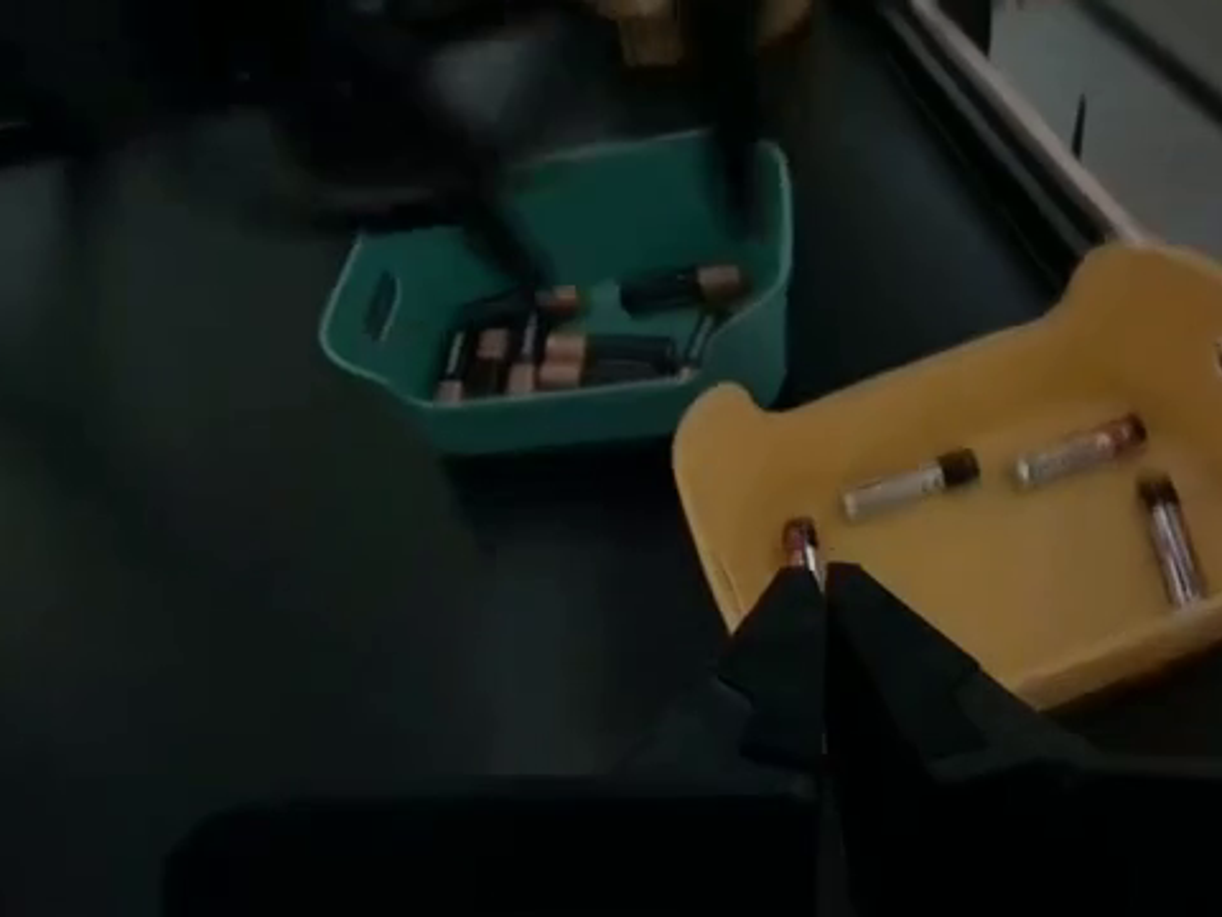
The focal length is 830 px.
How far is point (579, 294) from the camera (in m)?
0.340
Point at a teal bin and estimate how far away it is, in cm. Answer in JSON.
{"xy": [619, 207], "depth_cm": 31.9}
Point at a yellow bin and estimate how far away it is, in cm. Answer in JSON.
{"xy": [1019, 569], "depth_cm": 24.1}
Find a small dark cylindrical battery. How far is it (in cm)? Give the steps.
Position in the image: (709, 284)
Opposite edges: (623, 297), (744, 280)
Size in pixels = √((744 − 623)² + (297 − 280)²) = 122 px
Physical size ≈ 4.9 cm
Depth = focal length × physical size ÷ size in pixels = 830 × 4.9 ÷ 122 = 33.3 cm
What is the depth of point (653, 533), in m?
0.277
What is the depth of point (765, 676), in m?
0.074
